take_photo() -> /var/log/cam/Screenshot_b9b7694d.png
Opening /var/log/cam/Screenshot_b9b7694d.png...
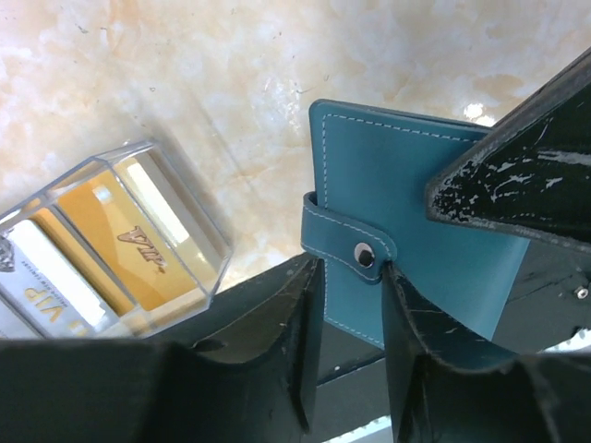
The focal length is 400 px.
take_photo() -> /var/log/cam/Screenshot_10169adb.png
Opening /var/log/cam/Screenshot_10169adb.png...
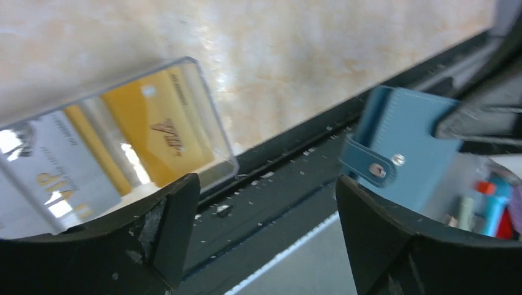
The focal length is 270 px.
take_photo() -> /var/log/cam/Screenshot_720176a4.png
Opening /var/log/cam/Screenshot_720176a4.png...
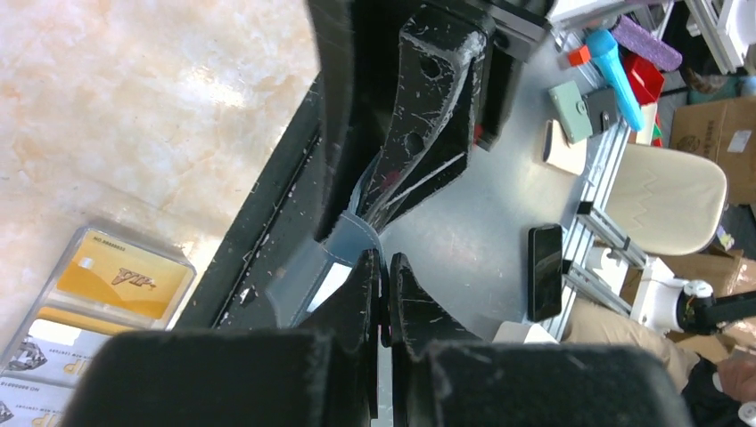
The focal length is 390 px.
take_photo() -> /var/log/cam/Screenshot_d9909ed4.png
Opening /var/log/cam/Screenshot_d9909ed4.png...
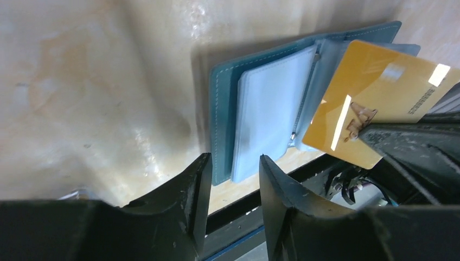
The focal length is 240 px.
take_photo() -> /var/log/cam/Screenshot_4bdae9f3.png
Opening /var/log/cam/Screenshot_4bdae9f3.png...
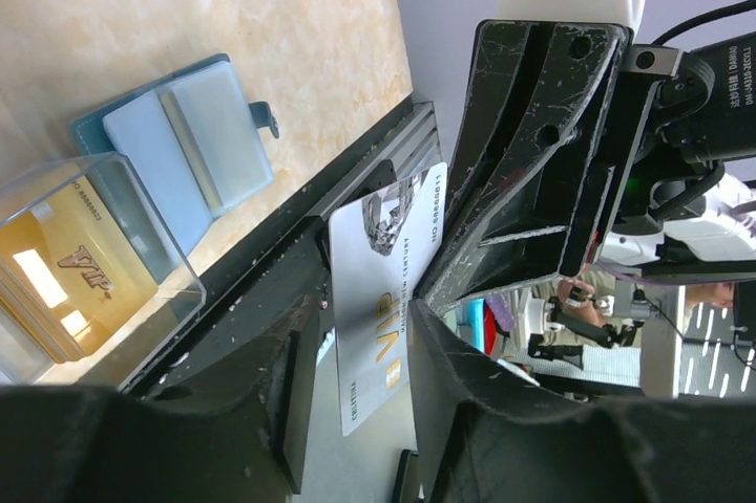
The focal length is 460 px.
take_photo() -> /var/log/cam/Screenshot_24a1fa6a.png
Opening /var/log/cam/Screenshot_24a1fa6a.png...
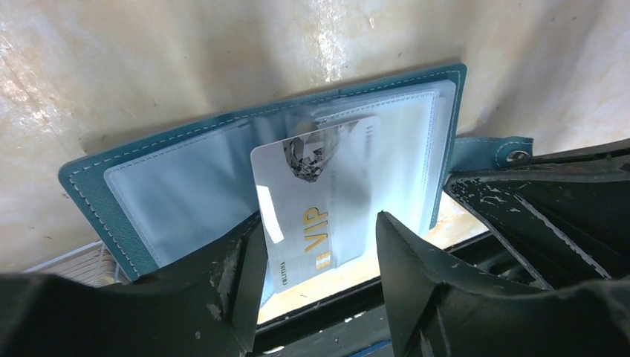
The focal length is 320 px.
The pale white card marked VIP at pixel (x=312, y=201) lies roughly 0.6in from the fingertips.
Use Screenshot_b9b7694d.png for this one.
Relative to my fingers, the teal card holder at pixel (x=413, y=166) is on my right.
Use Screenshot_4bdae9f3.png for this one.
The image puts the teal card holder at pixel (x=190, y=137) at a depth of 11.9in.
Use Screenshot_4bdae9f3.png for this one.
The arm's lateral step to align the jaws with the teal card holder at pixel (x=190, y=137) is 4.5in to the left.
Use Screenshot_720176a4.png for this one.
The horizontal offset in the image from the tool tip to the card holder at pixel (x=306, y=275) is 1.3in to the left.
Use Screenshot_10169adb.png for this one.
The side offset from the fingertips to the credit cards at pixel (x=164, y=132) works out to 3.2in to the left.
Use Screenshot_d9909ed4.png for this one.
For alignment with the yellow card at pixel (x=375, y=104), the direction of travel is right.
